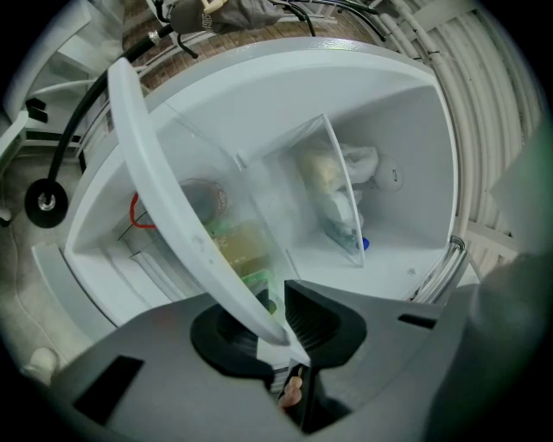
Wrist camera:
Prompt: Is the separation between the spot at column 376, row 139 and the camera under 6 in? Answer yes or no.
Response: no

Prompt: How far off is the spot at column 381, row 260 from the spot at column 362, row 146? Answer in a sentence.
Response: I'd say 14.4 in.

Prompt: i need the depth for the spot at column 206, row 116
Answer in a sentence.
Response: The depth is 4.0 in.

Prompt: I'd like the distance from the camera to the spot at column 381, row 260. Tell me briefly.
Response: 12.5 in.

